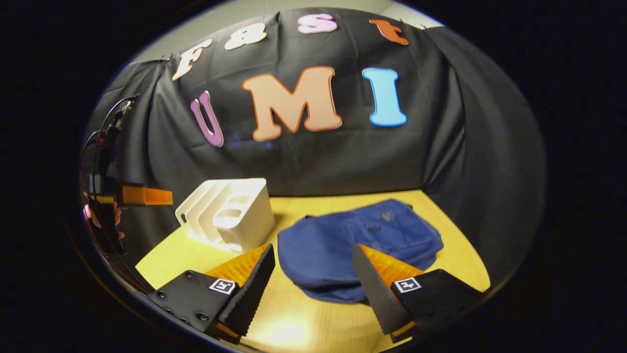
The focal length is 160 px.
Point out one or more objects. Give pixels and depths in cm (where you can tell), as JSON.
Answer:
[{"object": "yellow worktop", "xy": [462, 252]}, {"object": "white bookshelf", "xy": [230, 215]}, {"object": "booth", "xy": [318, 162], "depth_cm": 62.1}, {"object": "blue schoolbag", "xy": [324, 250], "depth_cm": 29.1}]

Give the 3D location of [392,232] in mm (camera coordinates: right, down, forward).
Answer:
(188, 142, 327)

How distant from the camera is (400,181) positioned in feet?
2.054

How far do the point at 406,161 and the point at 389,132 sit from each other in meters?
0.163

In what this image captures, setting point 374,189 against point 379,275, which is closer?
point 379,275

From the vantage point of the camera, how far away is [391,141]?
22.05 inches

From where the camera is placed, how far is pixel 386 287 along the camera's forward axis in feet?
0.207

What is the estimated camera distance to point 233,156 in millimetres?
614

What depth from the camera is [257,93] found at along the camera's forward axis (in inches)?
19.10

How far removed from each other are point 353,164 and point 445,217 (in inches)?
17.15

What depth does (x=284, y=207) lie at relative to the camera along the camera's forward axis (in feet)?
1.995

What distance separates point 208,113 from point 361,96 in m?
0.644

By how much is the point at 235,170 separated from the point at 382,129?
656 mm

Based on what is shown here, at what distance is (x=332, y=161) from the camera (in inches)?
24.19

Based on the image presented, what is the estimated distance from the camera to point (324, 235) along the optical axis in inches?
13.39

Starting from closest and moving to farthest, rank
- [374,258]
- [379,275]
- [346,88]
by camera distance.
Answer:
[379,275] → [374,258] → [346,88]

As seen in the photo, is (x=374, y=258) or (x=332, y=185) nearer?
(x=374, y=258)

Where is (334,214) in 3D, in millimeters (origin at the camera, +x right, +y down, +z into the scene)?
(55, 108, 426)
